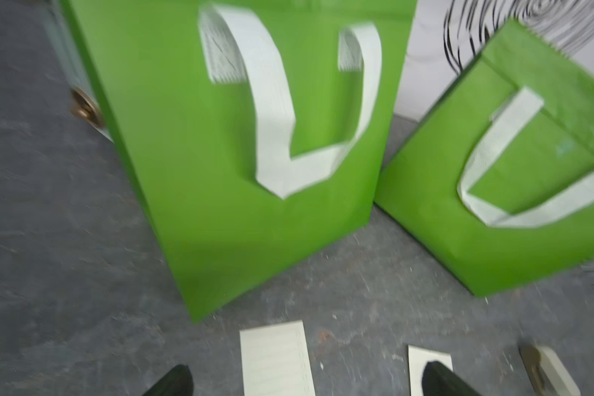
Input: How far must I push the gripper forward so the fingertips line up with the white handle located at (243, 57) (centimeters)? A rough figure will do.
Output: 8 centimeters in the pointing direction.
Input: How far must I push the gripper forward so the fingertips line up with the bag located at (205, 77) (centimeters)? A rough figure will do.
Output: 9 centimeters in the pointing direction.
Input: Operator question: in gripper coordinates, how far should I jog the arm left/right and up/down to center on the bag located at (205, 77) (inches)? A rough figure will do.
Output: Go 2 inches left and 4 inches up.
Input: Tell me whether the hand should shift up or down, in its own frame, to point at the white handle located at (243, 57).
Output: The gripper should go up.
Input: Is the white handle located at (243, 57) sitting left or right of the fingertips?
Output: Left.
